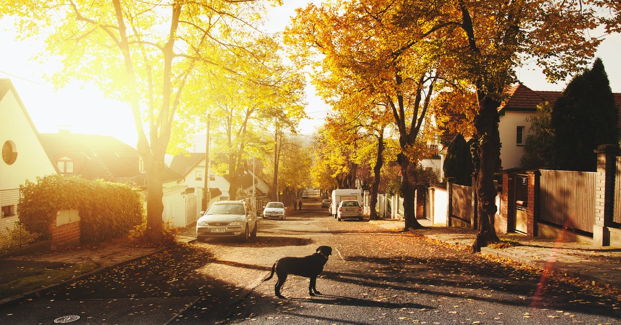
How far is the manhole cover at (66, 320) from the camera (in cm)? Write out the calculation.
Opposite edges: (53, 321), (80, 316)
Real size ≈ 38.0 cm
Size in pixels = √((80 - 53)² + (321 - 316)²) = 27 px
Focal length ≈ 440 px
Depth = focal length · real size / size in pixels = 440 · 38.0 / 27 = 619.3 cm
